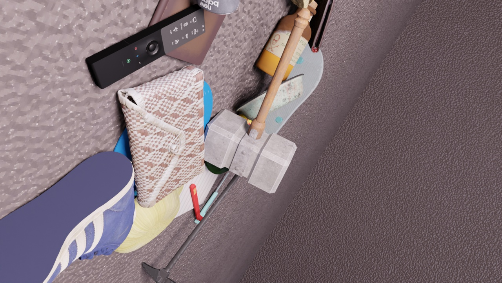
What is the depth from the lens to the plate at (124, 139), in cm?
57.9
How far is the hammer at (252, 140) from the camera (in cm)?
61.8
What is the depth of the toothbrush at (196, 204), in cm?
84.8
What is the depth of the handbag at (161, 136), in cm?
49.9
